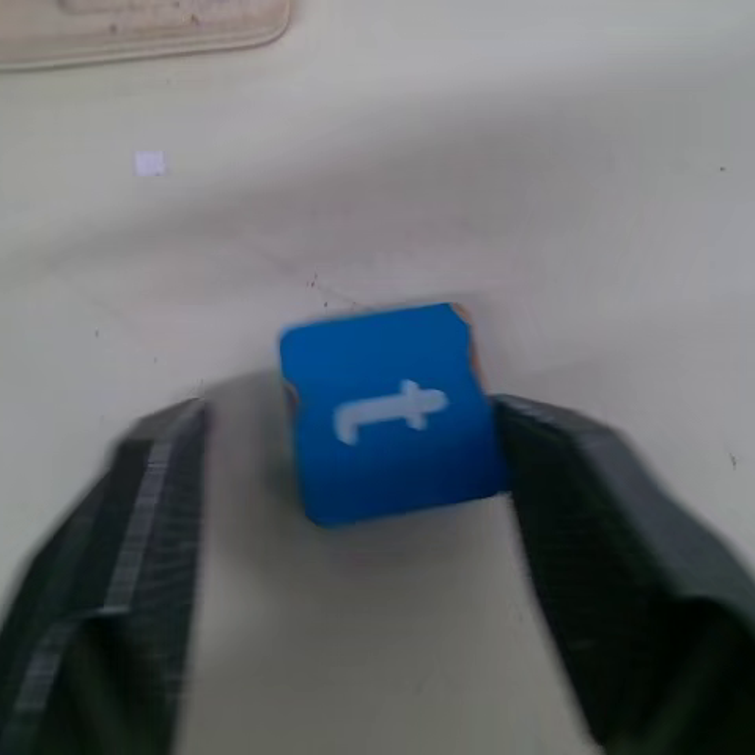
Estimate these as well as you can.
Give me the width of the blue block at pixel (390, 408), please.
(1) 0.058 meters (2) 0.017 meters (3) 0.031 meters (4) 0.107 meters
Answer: 3
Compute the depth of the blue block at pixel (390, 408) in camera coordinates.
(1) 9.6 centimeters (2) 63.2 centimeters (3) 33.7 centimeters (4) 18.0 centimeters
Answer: 1
